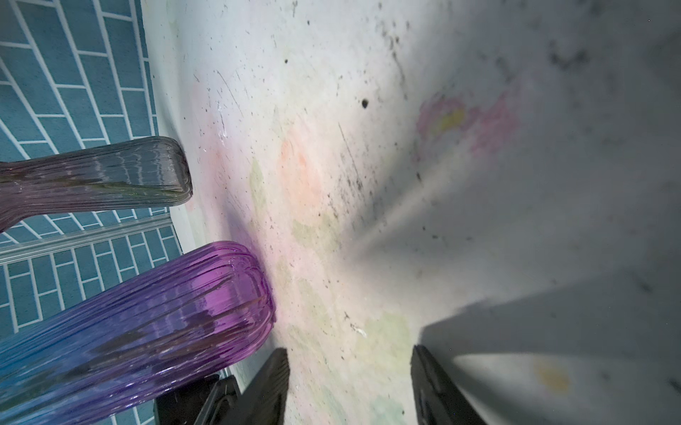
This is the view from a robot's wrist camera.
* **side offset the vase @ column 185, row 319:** Left by 12.7 centimeters.
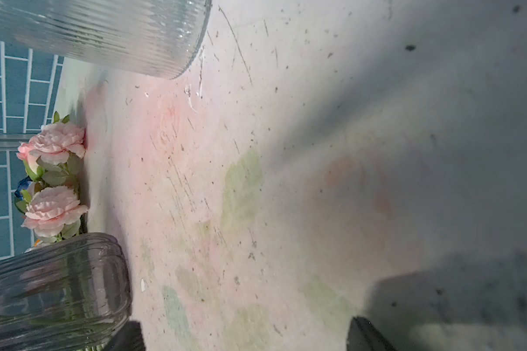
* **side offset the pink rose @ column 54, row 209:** Left by 24.7 centimeters.
